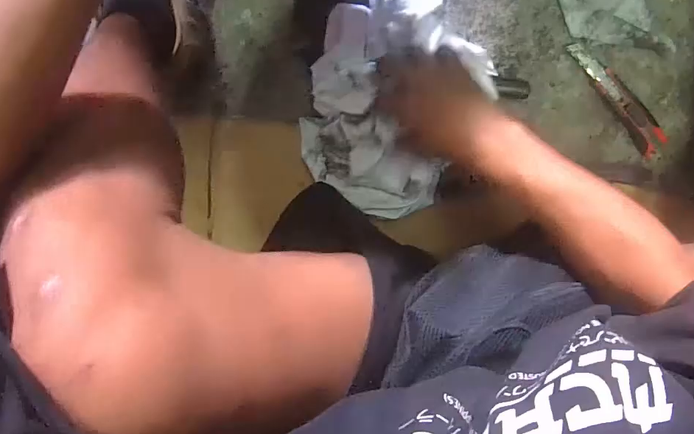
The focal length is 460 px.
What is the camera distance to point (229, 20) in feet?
1.582

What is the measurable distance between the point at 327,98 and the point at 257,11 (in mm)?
137

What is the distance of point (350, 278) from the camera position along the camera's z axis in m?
0.329

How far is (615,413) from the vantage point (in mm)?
175

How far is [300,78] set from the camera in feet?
1.614

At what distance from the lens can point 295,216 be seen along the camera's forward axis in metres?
0.461

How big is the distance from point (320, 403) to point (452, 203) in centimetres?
40.9

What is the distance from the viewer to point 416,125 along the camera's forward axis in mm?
419

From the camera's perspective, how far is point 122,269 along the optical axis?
0.159 m

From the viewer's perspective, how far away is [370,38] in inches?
17.50

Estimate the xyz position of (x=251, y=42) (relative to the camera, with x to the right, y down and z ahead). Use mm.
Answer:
(-112, -201, 488)

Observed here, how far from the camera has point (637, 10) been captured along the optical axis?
40.7 cm

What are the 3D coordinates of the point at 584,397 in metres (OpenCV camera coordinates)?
(0.115, 0.089, 0.188)

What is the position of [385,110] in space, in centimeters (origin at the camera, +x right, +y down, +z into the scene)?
(3.8, -10.7, 44.7)

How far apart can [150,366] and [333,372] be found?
137 millimetres
